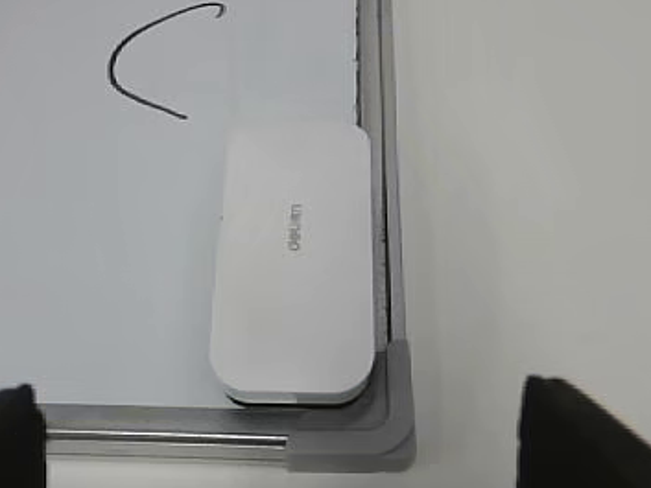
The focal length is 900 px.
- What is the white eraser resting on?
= On the whiteboard.
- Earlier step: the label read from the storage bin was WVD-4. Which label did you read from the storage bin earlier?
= The storage bin's label was WVD-4.
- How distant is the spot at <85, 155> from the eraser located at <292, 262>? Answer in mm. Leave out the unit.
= 125
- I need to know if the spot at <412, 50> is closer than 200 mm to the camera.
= nope
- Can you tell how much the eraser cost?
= No, I can't tell its price from the photo.
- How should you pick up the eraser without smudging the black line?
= Grip it by its long sides and lift it straight up, rather than dragging it.
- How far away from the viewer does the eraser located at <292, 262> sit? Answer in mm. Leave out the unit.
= 351
